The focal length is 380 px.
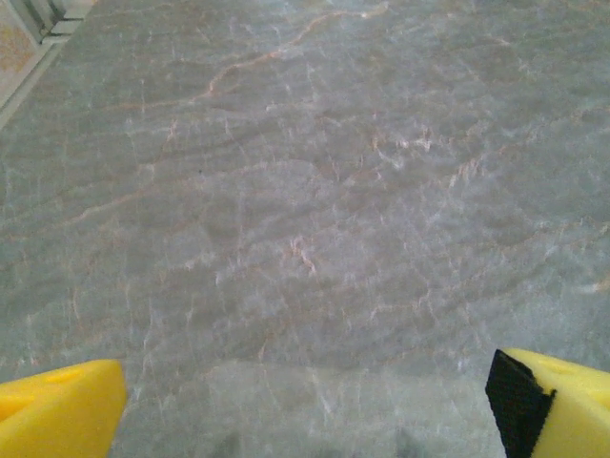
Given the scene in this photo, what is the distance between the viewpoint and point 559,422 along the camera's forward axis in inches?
2.69

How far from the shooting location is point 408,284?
183 mm

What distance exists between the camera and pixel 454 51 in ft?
0.953

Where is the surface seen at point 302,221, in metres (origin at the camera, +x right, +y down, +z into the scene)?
(0.001, -0.004, 0.207)

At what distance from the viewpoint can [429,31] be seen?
1.013ft

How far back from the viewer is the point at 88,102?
28.1cm

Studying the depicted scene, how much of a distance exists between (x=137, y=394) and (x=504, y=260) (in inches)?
7.24

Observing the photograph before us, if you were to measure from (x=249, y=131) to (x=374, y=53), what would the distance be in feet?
0.410

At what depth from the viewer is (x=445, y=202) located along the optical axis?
209 mm

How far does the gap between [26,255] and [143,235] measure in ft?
0.215

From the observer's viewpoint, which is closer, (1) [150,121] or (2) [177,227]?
(2) [177,227]

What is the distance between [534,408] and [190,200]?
0.628 ft

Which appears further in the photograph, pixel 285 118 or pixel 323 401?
pixel 285 118

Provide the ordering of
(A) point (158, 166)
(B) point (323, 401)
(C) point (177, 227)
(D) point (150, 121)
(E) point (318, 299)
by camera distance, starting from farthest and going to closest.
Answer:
(D) point (150, 121)
(A) point (158, 166)
(C) point (177, 227)
(E) point (318, 299)
(B) point (323, 401)

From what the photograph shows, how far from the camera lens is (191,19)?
1.124 ft

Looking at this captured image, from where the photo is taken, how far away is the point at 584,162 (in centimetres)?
21.9

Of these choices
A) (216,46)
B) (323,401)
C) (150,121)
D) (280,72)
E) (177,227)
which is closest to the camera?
(323,401)

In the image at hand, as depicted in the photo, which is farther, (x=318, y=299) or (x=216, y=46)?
(x=216, y=46)

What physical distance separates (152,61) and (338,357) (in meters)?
0.278

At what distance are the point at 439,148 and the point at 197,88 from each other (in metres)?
0.181

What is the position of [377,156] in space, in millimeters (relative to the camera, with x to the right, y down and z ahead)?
(48, -45, 231)

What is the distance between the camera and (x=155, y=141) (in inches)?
9.90

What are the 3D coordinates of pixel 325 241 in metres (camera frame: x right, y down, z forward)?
(0.013, 0.006, 0.199)
